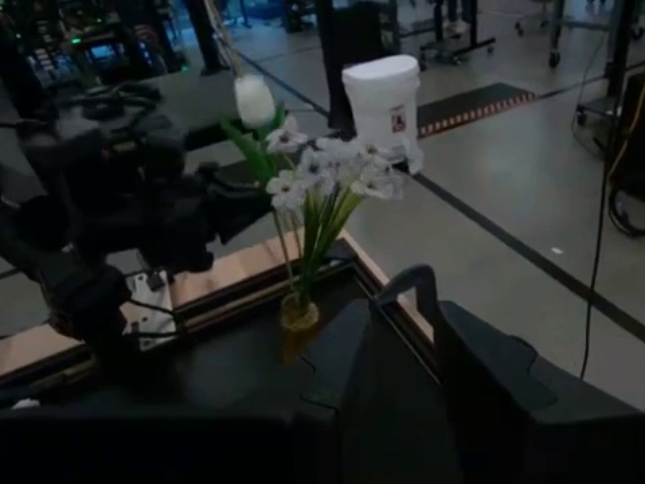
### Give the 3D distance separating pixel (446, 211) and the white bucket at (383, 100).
~0.79 metres

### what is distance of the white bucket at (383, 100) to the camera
~2.59 metres

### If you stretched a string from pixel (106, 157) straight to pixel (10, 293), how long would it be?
~2.48 metres

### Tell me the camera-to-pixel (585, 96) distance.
~3.20 metres

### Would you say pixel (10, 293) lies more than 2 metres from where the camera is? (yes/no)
Yes

